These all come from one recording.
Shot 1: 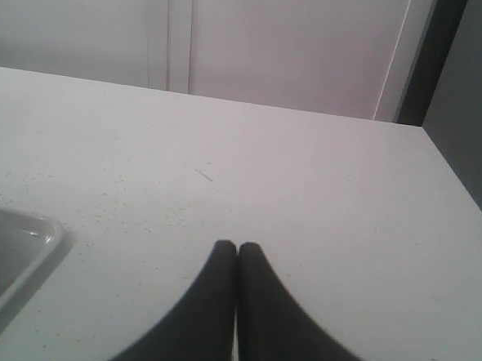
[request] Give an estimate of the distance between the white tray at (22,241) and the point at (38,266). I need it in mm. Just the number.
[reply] 42
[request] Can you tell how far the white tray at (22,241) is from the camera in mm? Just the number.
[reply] 374
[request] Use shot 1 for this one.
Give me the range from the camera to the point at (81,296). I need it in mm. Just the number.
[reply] 330
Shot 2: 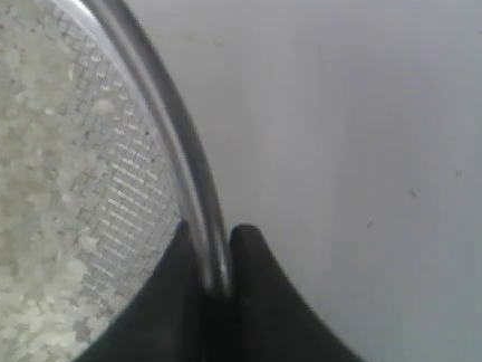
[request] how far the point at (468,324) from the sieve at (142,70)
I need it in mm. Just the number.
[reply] 163
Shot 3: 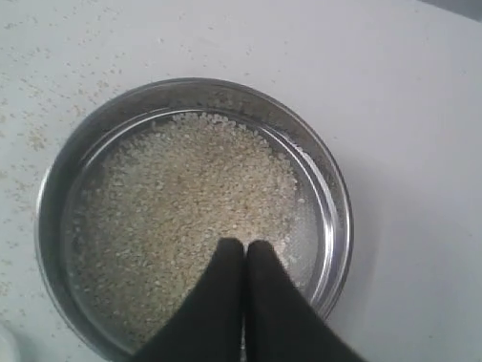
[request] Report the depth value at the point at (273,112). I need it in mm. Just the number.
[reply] 355
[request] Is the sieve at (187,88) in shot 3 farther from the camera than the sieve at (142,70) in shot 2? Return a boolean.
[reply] True
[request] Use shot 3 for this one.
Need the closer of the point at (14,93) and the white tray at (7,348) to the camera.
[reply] white tray at (7,348)
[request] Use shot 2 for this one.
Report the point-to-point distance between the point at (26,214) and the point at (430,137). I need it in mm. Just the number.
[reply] 137
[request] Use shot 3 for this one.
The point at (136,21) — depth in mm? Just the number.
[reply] 437
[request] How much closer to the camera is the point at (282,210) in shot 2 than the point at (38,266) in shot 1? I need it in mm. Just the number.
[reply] 149
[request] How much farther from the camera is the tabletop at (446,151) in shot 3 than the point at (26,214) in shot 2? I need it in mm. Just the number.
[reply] 276
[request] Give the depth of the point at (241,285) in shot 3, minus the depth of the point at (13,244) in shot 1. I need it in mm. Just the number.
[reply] -268
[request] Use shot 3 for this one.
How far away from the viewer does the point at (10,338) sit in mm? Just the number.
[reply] 320
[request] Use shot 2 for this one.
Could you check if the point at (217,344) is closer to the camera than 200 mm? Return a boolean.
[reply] True
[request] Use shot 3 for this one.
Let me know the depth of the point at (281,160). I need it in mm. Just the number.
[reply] 378
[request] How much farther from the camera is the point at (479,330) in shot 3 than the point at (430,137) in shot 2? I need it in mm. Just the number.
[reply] 150
